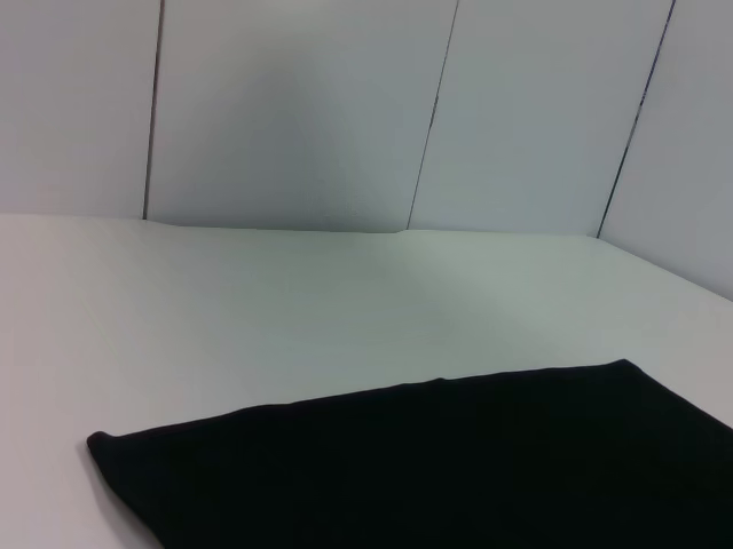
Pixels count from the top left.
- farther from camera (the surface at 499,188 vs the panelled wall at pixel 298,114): the surface at 499,188
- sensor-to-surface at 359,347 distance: 65.1 centimeters
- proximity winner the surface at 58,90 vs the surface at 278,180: the surface at 58,90
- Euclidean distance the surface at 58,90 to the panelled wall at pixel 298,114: 28.3 centimeters
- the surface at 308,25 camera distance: 86.4 centimeters
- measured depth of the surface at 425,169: 102.3 centimeters
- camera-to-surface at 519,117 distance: 105.9 centimeters
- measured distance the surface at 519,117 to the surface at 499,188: 11.1 centimeters
